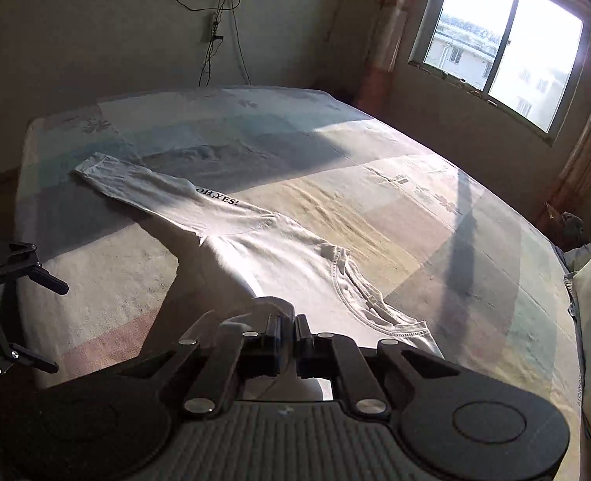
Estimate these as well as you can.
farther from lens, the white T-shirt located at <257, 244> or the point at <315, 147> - the point at <315, 147>
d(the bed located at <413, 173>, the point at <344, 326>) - 29.5 inches
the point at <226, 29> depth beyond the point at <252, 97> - 14.0 inches
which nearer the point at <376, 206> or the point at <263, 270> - the point at <263, 270>
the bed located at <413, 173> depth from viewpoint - 37.5 inches
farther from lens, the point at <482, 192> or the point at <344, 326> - the point at <482, 192>
